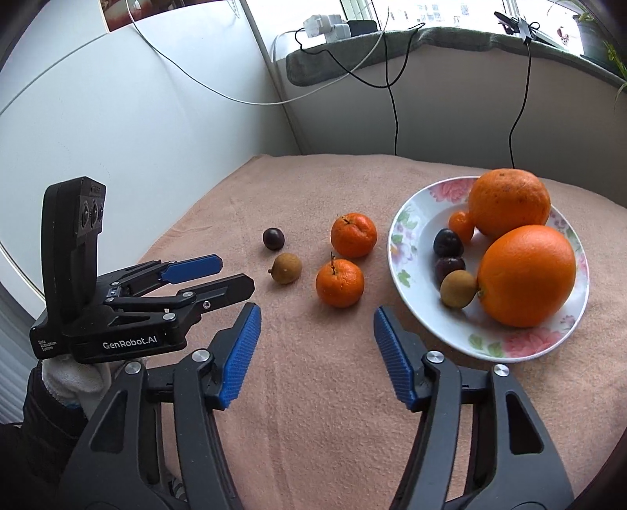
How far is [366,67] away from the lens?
346 millimetres

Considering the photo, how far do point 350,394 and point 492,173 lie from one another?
188mm

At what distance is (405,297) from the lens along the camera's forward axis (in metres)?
0.140

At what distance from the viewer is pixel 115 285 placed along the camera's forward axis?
0.134m

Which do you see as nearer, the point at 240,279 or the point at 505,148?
the point at 240,279

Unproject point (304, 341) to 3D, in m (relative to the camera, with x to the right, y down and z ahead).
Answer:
(-0.008, 0.070, 0.172)

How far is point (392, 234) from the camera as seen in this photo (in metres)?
0.180

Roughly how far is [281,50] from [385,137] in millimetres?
325

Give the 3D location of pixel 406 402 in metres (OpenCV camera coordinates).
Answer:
(0.030, 0.050, 0.063)

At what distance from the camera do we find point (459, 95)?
0.963 ft

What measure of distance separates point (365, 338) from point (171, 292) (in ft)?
0.768

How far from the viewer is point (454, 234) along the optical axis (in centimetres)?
16.5

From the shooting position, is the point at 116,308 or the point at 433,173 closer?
the point at 116,308

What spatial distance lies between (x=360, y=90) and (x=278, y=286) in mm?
398

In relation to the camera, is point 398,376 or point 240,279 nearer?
point 398,376

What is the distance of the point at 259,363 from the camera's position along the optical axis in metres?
0.168

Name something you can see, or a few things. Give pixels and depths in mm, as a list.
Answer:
- floral white plate [407, 219]: 191 mm
- dark plum [272, 238]: 252 mm
- brown longan [285, 268]: 209 mm

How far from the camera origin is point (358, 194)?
278 mm
